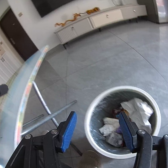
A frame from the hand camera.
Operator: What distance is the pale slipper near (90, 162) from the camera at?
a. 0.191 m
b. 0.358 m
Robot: b. 0.358 m
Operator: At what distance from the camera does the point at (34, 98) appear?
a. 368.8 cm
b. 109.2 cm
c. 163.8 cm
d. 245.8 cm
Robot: b. 109.2 cm
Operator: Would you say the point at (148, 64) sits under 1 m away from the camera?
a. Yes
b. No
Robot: a. Yes
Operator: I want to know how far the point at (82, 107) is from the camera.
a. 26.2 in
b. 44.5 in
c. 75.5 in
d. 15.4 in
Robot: a. 26.2 in
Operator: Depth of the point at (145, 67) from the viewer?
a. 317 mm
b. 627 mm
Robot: b. 627 mm
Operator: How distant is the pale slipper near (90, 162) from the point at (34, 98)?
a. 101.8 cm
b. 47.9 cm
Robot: a. 101.8 cm
